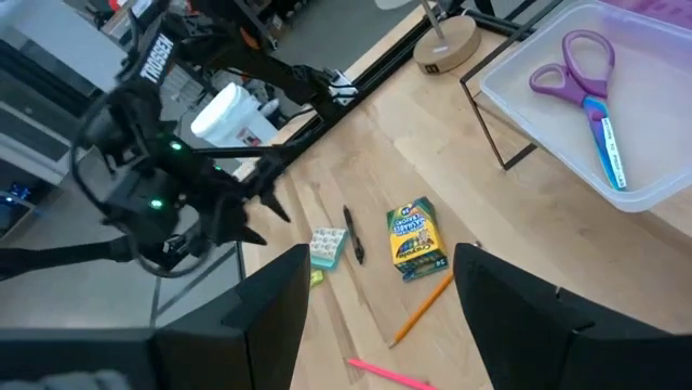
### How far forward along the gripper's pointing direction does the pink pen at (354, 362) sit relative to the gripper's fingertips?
approximately 286 mm

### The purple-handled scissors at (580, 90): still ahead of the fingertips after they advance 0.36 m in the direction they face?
no

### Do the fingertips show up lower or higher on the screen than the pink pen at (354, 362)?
higher

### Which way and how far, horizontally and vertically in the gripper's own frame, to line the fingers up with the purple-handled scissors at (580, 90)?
212 mm right, 35 mm up

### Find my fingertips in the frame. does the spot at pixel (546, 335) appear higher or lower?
lower

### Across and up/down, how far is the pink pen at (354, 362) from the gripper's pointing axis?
2 mm left, 338 mm down

